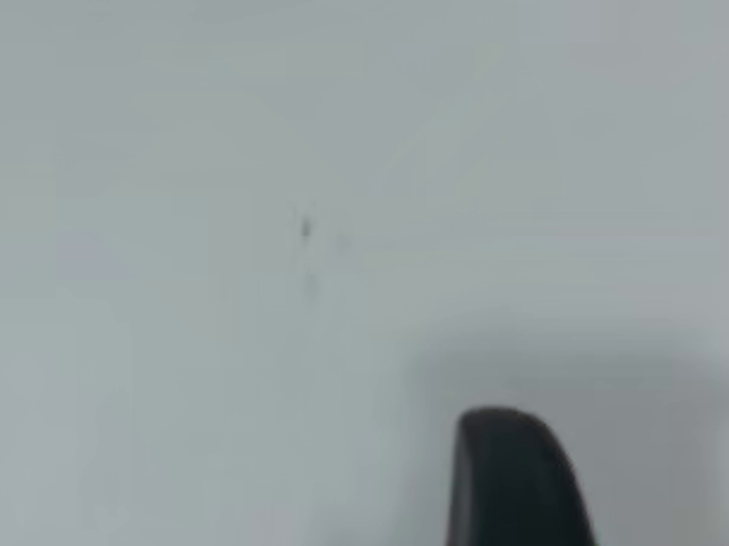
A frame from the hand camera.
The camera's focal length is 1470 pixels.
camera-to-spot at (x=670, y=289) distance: 511 millimetres.
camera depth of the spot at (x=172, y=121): 547 millimetres.
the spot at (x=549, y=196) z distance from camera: 520 millimetres.
